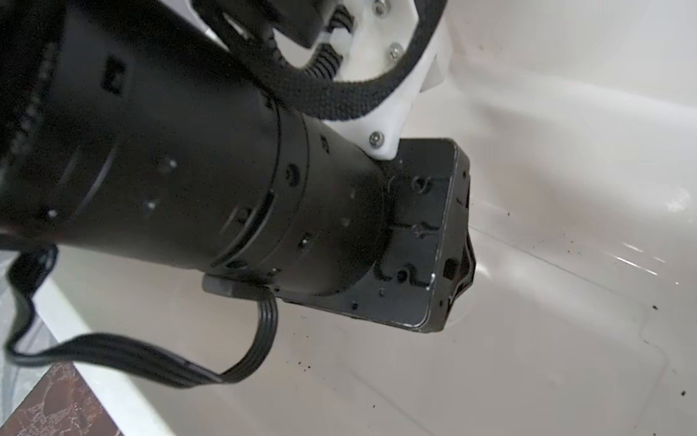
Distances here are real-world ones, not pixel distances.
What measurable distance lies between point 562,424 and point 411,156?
18.2 centimetres

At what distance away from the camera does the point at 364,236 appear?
0.15 metres

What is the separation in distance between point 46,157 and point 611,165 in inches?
9.22

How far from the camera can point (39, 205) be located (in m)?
0.09

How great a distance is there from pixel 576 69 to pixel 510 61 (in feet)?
0.12

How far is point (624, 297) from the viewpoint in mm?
247

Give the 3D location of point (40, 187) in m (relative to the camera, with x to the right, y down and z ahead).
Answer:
(-0.052, -0.004, 0.086)

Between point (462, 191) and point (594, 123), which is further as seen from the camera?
point (594, 123)

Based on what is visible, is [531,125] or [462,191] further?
[531,125]

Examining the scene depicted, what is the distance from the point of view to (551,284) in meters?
0.27

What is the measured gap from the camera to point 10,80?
0.08 metres

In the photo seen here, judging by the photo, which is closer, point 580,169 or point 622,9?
point 622,9

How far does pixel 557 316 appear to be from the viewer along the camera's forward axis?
261 mm

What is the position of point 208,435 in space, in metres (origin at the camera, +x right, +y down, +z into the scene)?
(-0.049, 0.073, 0.154)

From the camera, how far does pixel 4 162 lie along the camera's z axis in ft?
0.28

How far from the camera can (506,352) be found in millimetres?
264

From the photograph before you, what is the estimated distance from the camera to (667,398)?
209 mm

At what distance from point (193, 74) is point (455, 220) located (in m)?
0.09

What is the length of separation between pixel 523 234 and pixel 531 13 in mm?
152

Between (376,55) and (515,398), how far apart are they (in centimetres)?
20.1

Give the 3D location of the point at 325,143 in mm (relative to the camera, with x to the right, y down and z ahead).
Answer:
(-6, -20, 137)

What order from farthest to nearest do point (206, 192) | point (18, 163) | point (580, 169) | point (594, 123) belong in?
point (580, 169) → point (594, 123) → point (206, 192) → point (18, 163)

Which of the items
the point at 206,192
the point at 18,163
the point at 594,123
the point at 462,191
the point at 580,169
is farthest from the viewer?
the point at 580,169
